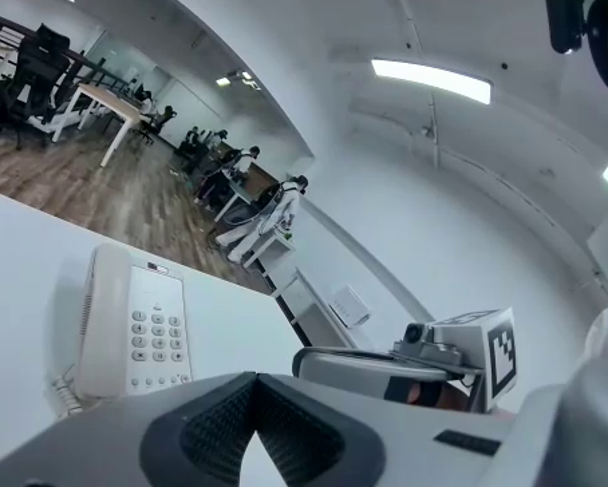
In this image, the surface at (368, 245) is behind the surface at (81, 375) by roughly 2.5 m.
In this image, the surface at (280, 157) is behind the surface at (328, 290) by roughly 1.6 m.
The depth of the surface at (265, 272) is 3.2 m.
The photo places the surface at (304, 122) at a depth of 3.0 m.
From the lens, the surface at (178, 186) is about 3.2 m away.
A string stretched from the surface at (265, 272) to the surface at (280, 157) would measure 2.5 m.
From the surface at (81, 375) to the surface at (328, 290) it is 2.6 m.
